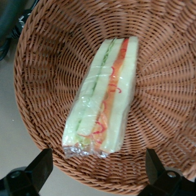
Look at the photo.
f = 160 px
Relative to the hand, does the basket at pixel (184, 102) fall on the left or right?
Right
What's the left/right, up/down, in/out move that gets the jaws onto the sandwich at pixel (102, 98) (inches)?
Right by 0.1 in; up by 2.2 in; back by 0.0 in
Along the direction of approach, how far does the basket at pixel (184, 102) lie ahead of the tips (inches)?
2.6 in
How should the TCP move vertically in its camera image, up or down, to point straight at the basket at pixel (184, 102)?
Up
